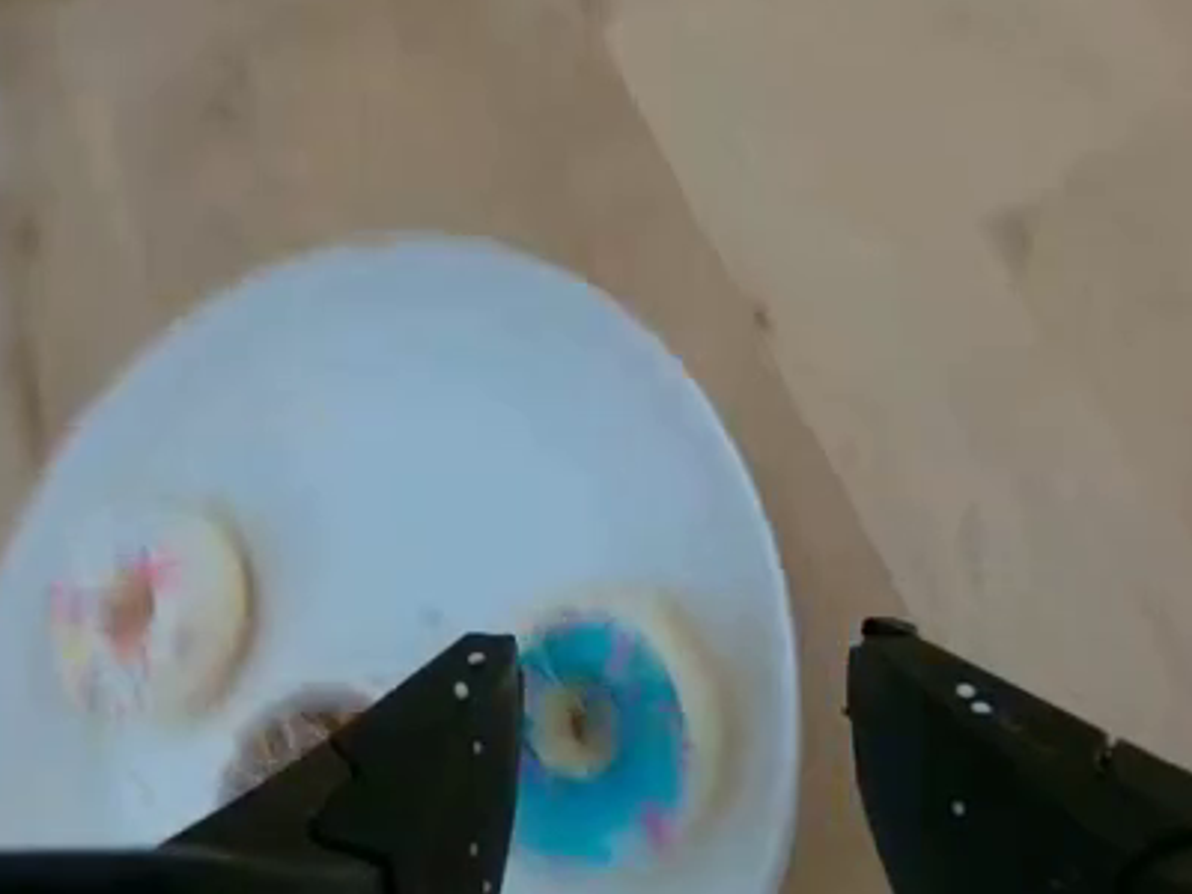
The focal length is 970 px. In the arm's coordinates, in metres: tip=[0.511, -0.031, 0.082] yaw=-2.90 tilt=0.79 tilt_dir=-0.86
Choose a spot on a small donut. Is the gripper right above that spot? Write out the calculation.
Small donut: pixel (153, 588)
Where the gripper would land: (799, 702)
Gap right in the image ≈ -0.155 m
Gap up in the image ≈ 0.034 m
Image right, in the arm's axes = (cos(yaw), sin(yaw)) = (cos(-2.90), sin(-2.90)) = (-0.971, -0.239)
Image up, in the arm's axes = (-sin(yaw), cos(yaw)) = (0.239, -0.971)
Move = gap right * image right + gap up * image up = -0.155 * (-0.971, -0.239) + 0.034 * (0.239, -0.971) = (0.159, 0.004) m
Goal = tip + move = (0.511, -0.031) + (0.159, 0.004) = (0.670, -0.027) m
Distance to move = sqrt(0.159^2 + 0.004^2) = 0.159 m
Lined up (within 0.02 m)? 0.159 >= 0.02, so no
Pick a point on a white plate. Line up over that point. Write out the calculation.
White plate: pixel (451, 439)
Where the gripper would land: (799, 702)
Gap right in the image ≈ -0.074 m
Gap up in the image ≈ 0.060 m
Image right, in the arm's axes = (cos(yaw), sin(yaw)) = (cos(-2.90), sin(-2.90)) = (-0.971, -0.239)
Image up, in the arm's axes = (-sin(yaw), cos(yaw)) = (0.239, -0.971)
Move = gap right * image right + gap up * image up = -0.074 * (-0.971, -0.239) + 0.060 * (0.239, -0.971) = (0.086, -0.041) m
Goal = tip + move = (0.511, -0.031) + (0.086, -0.041) = (0.597, -0.072) m
Distance to move = sqrt(0.086^2 + (-0.041)^2) = 0.095 m
Already lined up (within 0.02 m)? 0.095 >= 0.02, so no
